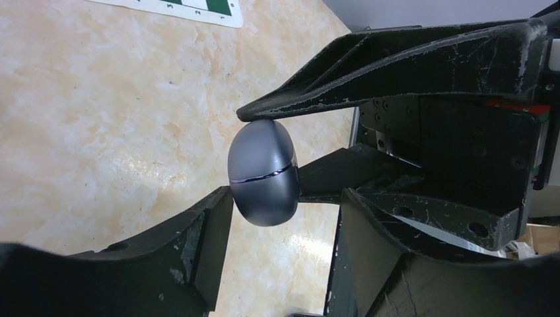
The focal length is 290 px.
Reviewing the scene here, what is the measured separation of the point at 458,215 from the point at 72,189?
0.287m

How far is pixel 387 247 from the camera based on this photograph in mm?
80

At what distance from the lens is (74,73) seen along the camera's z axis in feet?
0.881

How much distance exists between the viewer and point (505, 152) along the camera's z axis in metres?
0.113

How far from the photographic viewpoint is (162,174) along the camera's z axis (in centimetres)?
29.7

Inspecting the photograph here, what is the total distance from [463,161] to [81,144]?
29.7 centimetres

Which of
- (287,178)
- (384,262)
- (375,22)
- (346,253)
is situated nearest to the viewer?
(384,262)

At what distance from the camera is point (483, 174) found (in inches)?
4.91

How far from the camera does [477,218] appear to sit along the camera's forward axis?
4.77 inches

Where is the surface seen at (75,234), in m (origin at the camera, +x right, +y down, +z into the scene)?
(-0.177, 0.064, 0.239)

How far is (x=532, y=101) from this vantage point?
0.106 metres

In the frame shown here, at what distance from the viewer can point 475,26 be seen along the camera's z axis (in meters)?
0.100

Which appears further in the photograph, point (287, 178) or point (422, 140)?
point (422, 140)

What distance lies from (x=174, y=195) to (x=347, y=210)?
0.724 ft

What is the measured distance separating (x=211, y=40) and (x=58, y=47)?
17.1 cm

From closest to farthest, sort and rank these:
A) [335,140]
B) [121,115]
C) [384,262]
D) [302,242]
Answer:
[384,262] → [121,115] → [302,242] → [335,140]

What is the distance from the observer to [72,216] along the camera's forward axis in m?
0.240

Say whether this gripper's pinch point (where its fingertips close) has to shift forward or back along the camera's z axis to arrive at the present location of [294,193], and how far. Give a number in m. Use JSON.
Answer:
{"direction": "back", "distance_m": 0.026}

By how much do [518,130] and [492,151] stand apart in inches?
0.55

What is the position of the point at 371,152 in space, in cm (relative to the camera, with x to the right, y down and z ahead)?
(5.4, -0.4, 17.9)

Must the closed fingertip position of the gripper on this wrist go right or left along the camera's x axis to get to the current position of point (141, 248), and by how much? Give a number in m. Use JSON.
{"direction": "left", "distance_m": 0.035}

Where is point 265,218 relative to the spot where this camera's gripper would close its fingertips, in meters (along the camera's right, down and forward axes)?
(-0.008, 0.006, -0.029)

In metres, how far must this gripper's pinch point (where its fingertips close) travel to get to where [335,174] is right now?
0.036

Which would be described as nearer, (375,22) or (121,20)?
(121,20)

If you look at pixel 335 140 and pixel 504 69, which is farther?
pixel 335 140

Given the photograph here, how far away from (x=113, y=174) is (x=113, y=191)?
0.054 feet

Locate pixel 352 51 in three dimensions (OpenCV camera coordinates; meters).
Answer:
(0.035, -0.056, 0.148)
